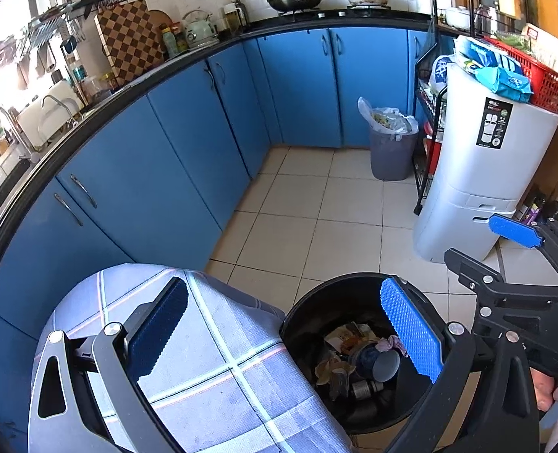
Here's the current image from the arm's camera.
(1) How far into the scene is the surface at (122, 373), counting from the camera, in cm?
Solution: I'd say 4.3 cm.
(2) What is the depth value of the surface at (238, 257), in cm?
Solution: Close to 102.7 cm.
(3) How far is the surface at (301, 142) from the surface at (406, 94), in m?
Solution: 0.696 m or so.
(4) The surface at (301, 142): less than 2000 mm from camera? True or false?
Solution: True
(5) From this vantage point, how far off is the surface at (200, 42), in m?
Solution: Around 0.994 m.
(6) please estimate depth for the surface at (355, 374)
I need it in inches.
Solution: It's about 15.2 in away.
